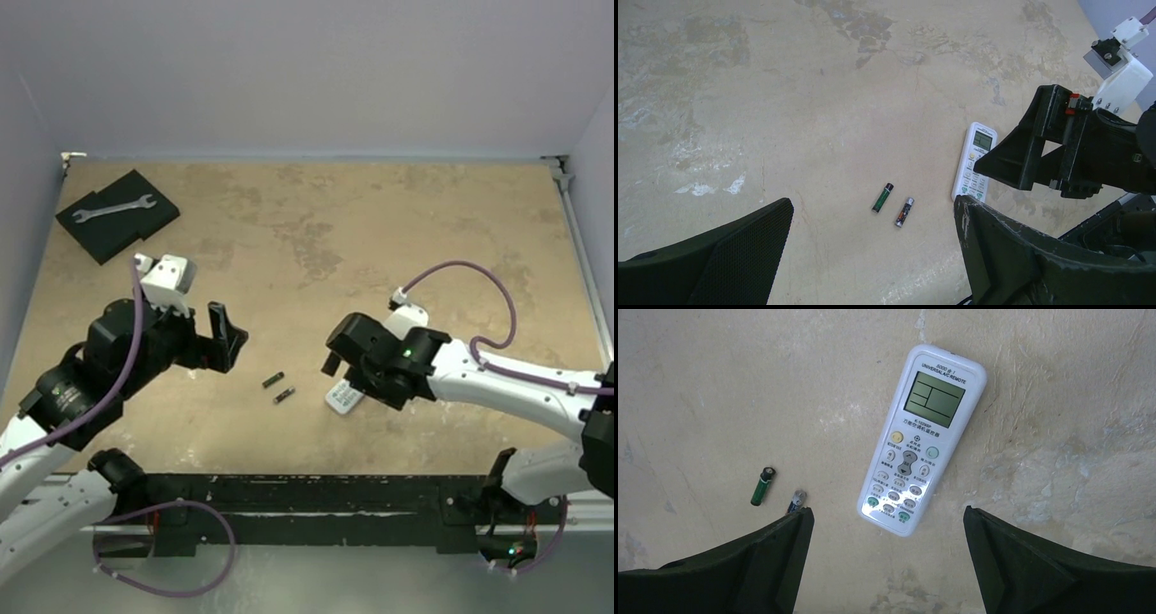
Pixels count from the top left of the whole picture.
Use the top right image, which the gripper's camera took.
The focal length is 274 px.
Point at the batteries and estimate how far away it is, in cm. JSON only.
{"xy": [883, 198], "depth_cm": 36.3}
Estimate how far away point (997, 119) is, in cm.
46.5
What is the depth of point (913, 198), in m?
0.384
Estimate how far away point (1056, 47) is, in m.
0.561
